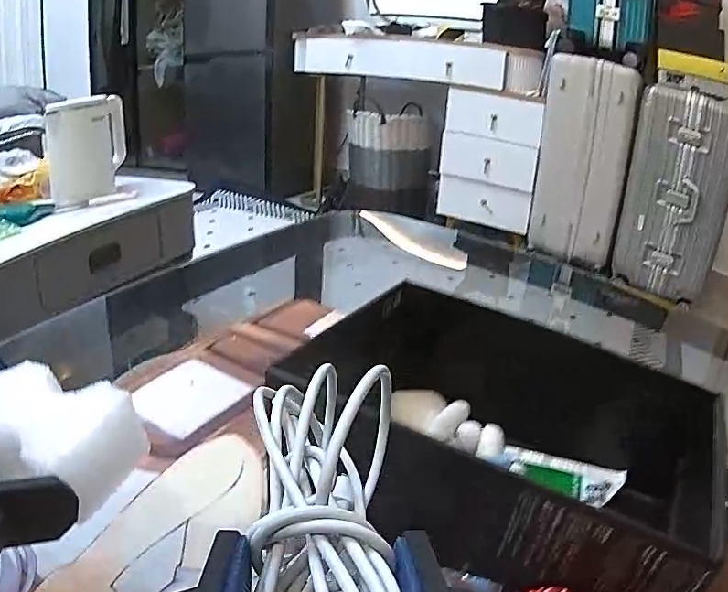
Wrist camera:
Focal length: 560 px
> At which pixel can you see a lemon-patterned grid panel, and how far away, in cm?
Lemon-patterned grid panel not visible.
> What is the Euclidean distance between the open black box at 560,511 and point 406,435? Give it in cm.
5.7 centimeters.
